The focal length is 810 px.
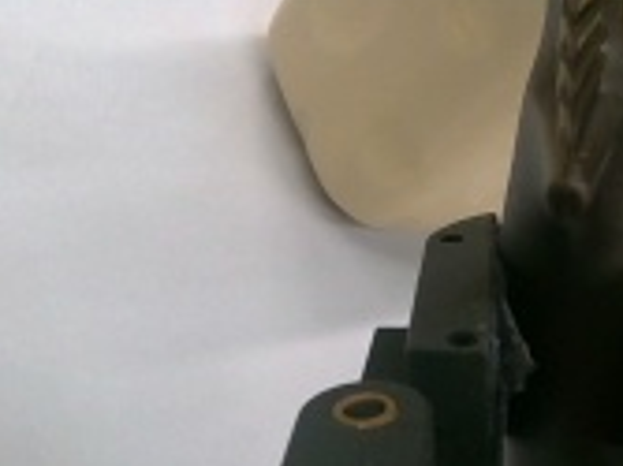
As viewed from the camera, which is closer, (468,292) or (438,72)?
(468,292)

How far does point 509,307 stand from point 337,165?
14.8 centimetres

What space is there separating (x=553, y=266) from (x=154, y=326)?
13.1 cm

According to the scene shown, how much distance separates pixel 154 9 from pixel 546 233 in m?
0.196

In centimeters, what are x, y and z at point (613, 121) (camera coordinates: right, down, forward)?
(3.4, -1.3, 8.8)

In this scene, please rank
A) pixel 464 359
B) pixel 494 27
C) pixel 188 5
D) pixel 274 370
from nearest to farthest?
pixel 464 359 → pixel 494 27 → pixel 274 370 → pixel 188 5

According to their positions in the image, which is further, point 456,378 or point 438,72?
point 438,72

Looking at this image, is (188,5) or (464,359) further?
(188,5)

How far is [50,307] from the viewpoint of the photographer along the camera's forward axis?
0.634ft

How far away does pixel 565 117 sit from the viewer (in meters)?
0.089

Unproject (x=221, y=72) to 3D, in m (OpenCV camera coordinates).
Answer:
(-0.025, -0.048, 0.260)

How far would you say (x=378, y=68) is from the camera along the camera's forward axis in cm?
22.0

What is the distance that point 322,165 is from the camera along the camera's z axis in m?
0.243

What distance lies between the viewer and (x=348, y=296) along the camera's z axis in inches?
9.35

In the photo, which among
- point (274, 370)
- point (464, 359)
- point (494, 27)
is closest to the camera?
point (464, 359)

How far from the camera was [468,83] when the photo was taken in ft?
0.651

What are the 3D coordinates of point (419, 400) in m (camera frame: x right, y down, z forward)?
(0.010, 0.016, 0.075)

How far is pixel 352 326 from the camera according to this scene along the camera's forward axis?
23.2 centimetres

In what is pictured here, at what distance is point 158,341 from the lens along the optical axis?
201 millimetres

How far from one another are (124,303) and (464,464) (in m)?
0.137

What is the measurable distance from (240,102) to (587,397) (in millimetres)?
185

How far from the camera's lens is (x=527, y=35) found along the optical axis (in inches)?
7.21

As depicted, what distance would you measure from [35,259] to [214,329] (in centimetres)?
4.3
